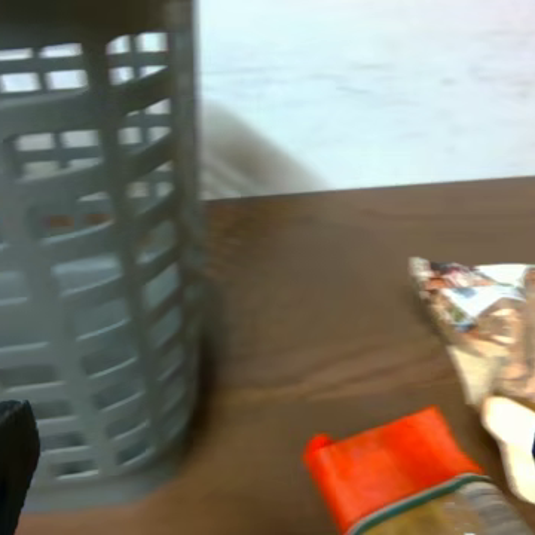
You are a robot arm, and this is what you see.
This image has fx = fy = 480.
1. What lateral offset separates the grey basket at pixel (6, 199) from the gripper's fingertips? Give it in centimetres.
8.5 centimetres to the left
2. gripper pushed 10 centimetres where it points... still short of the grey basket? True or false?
False
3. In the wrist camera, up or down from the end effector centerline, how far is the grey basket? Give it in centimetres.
2.9 centimetres up
